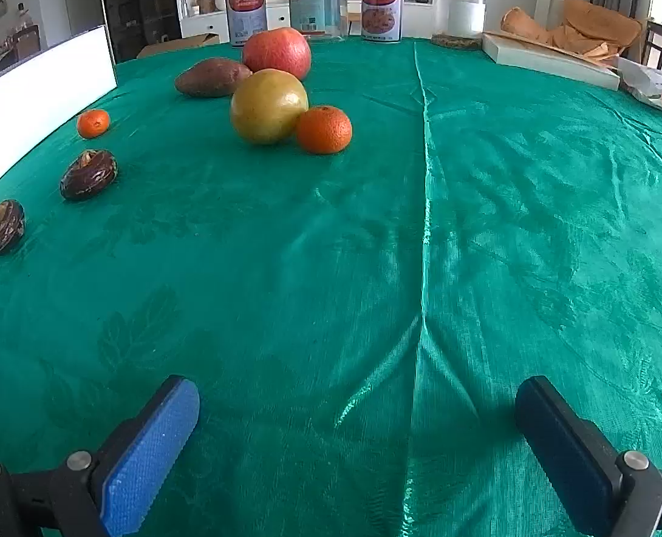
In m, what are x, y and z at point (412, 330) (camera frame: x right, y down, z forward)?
(0.028, 0.022, 0.126)

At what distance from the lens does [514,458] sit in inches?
3.53

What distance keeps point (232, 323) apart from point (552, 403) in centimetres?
10.7

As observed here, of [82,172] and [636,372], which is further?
[82,172]

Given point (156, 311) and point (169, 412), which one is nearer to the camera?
point (169, 412)

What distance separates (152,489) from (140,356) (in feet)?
0.20

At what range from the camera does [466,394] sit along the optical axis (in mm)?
107

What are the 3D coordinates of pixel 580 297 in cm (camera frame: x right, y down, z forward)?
(10.4, 1.2, 13.1)

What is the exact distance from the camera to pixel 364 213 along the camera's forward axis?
6.86 inches

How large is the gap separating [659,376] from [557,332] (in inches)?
1.99

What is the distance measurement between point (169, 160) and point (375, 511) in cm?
23.4

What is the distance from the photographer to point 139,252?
0.537 feet

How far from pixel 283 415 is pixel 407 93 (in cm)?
28.8

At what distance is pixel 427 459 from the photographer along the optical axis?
0.09m

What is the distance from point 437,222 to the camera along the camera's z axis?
0.550 feet

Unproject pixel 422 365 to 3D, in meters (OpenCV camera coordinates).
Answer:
(0.029, 0.031, 0.116)

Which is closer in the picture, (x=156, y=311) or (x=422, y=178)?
(x=156, y=311)

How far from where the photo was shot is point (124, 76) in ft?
1.53

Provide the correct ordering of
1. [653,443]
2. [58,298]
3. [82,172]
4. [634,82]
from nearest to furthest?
1. [653,443]
2. [58,298]
3. [82,172]
4. [634,82]

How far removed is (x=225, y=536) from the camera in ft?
0.26

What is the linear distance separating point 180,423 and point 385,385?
0.06 metres

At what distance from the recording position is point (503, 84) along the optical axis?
0.34m

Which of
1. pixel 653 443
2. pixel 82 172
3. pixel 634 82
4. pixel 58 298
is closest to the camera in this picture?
pixel 653 443
